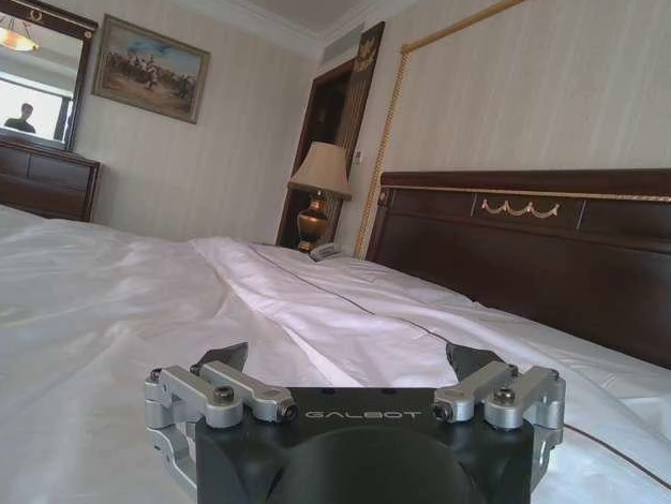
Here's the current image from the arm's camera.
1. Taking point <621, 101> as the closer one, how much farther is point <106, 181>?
1.99 m.
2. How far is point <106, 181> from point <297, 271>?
2.84 m.
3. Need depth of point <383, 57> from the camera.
2.81 m.
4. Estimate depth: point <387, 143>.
2.56 m.
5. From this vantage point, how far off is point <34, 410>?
0.39 m.
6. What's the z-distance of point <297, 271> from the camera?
1.18 m.
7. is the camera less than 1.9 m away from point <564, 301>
Yes.
